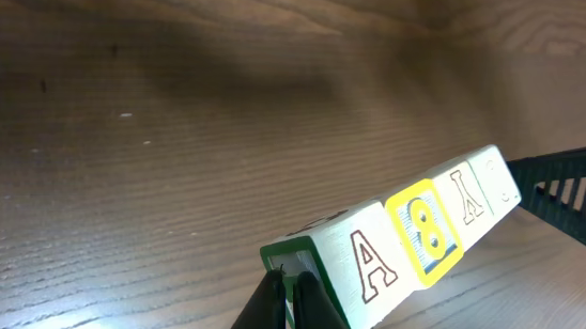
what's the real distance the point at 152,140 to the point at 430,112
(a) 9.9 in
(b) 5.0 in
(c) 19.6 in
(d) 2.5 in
a
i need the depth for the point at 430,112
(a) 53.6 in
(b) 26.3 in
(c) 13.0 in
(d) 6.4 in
c
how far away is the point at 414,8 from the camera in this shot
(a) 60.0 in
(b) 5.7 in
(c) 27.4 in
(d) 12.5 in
d
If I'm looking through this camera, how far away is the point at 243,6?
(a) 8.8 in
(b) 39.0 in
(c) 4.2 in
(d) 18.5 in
a
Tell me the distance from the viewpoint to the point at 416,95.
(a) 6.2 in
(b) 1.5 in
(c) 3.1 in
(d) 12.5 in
d
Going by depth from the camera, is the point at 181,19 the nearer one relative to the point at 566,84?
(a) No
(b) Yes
b
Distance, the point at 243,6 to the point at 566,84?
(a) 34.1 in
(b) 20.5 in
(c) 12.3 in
b
